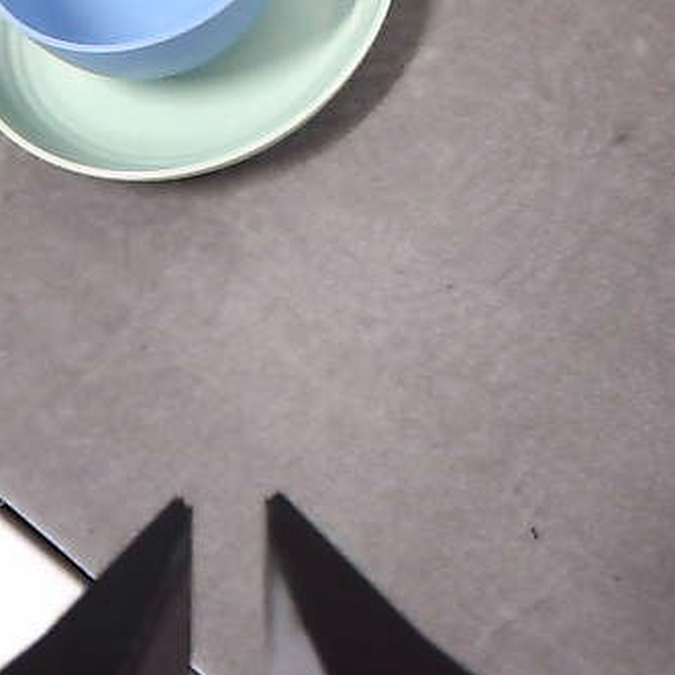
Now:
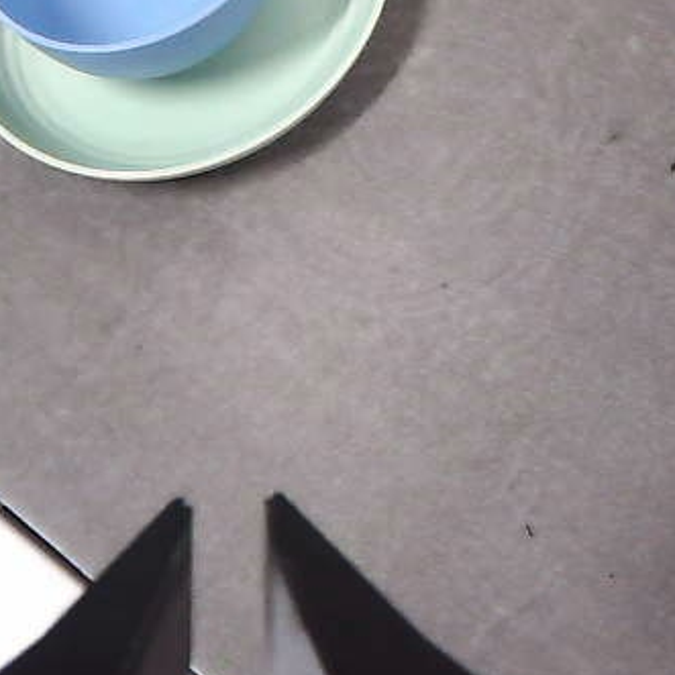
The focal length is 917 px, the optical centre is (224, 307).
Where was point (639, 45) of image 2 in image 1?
[645, 48]
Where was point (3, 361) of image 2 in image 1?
[7, 361]
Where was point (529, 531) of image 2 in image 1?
[534, 533]
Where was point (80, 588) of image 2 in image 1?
[81, 587]
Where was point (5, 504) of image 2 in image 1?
[7, 503]
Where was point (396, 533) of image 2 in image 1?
[401, 535]
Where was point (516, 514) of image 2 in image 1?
[522, 517]
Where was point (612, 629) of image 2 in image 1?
[617, 631]
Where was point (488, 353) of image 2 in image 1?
[493, 355]
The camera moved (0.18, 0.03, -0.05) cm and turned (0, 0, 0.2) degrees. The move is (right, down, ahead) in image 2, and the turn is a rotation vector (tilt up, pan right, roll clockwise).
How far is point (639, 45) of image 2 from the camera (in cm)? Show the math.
Same point in image 1: (645, 48)
Lens distortion: small
Without the rotation = (645, 48) rotated by (0, 0, -0.2) degrees = (644, 47)
Disparity in x = 644 − 639 = 5 px, too small to triangulate
Depth by eye ≈ 36.3 cm
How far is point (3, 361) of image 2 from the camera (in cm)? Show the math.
Same point in image 1: (7, 361)
Lens distortion: small
Without the rotation = (7, 361) rotated by (0, 0, -0.2) degrees = (7, 362)
Disparity in x = 7 − 3 = 4 px, too small to triangulate
Depth by eye ≈ 37.9 cm
